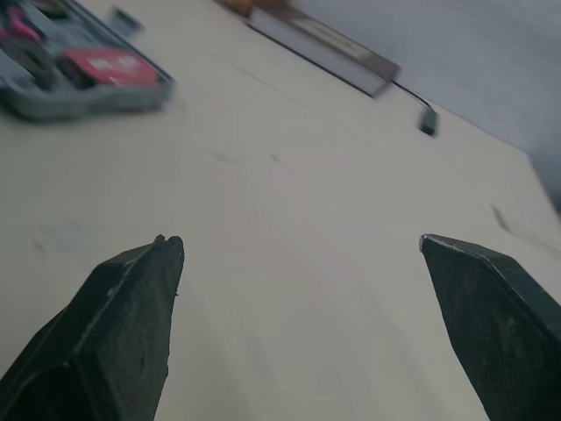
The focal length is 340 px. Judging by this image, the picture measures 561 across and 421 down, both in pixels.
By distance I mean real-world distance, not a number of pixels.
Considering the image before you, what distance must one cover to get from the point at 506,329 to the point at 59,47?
377mm

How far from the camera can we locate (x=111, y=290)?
63 millimetres

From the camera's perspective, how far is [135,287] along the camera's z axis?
0.215ft

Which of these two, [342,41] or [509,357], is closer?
[509,357]

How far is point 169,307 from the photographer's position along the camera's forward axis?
89 millimetres

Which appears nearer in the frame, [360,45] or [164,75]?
[164,75]

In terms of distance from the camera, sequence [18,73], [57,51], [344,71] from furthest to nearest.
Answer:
[344,71] → [57,51] → [18,73]

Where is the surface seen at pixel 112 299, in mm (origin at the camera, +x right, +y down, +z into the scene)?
(-29, 15, 61)

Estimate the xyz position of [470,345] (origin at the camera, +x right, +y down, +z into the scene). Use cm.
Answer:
(4.2, 2.9, 7.6)

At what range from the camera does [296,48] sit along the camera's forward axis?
61.9cm

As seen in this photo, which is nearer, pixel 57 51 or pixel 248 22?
pixel 57 51

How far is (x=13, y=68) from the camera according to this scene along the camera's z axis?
238mm

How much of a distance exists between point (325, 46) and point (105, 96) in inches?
18.03

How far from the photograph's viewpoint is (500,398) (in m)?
0.066

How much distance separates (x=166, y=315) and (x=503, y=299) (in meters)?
0.073

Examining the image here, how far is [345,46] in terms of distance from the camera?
652 millimetres

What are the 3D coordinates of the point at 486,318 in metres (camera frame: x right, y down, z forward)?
(0.042, 0.022, 0.070)

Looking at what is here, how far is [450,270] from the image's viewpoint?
0.280ft

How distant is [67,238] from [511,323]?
0.624 ft

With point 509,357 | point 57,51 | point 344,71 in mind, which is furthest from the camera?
point 344,71

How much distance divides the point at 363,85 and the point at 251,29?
239mm

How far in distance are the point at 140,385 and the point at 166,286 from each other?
2.6 cm

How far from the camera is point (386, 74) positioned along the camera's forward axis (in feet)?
1.985
